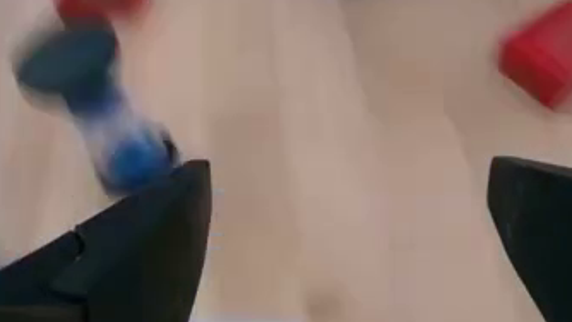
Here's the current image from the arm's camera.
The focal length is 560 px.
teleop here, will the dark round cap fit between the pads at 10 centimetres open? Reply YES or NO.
YES.
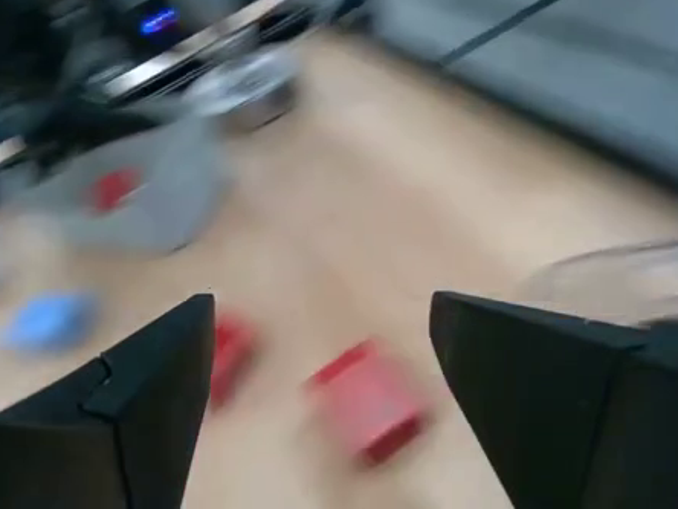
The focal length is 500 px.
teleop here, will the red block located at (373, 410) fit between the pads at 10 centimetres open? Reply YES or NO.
YES.
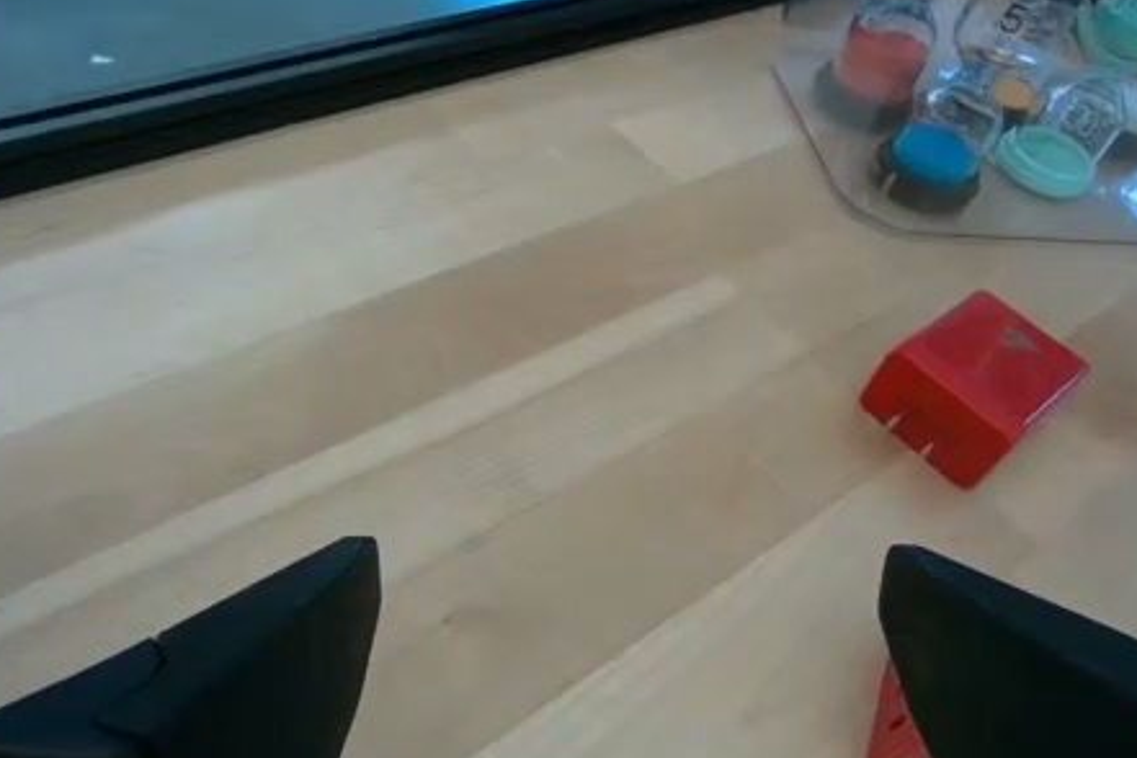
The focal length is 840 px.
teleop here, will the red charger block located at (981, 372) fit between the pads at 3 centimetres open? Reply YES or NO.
NO.
